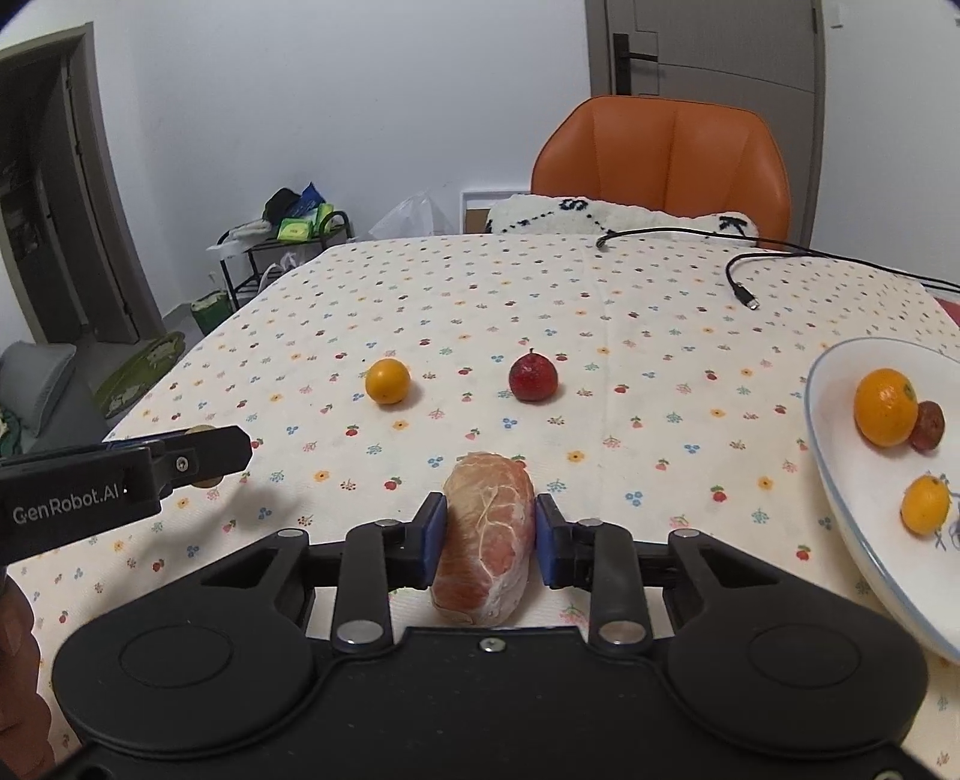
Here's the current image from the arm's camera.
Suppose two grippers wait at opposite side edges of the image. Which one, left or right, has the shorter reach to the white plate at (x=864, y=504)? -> right
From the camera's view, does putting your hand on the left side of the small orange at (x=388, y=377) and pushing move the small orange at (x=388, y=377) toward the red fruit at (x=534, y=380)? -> yes
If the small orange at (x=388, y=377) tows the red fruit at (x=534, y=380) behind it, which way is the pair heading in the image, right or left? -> left
